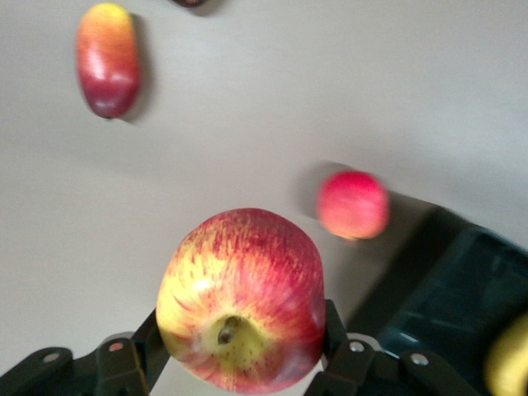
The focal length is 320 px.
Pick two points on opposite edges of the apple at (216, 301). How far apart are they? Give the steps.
Actual size ≈ 6.5 cm
Edges: (157, 301), (324, 301)
Size in pixels = 324 - 157 = 167 px
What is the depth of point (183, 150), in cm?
41.0
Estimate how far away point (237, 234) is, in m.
0.120
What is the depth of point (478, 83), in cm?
34.8
